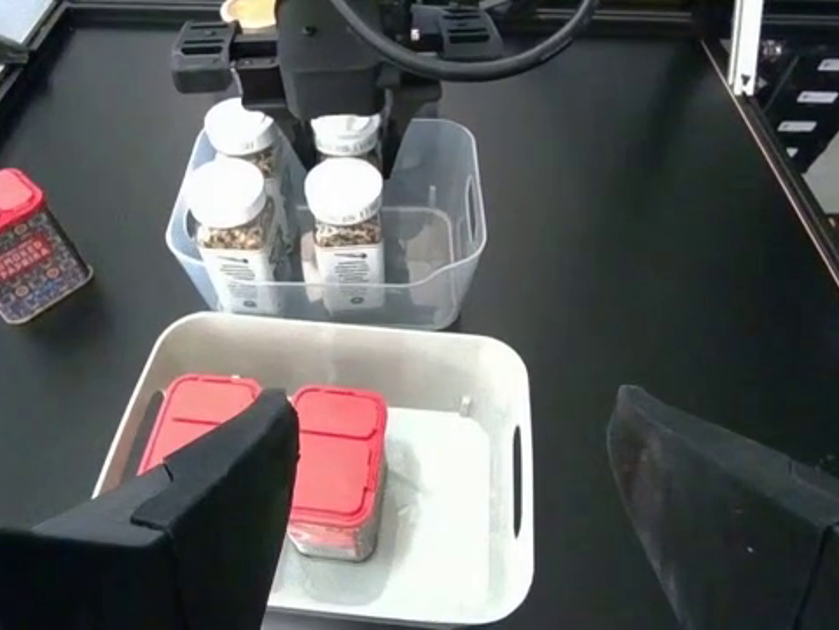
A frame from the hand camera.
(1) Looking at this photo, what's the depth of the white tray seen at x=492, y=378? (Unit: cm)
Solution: Approx. 31.7 centimeters.
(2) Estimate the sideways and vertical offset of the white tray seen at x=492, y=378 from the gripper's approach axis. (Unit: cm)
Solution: Right 4.0 centimeters; down 8.4 centimeters.
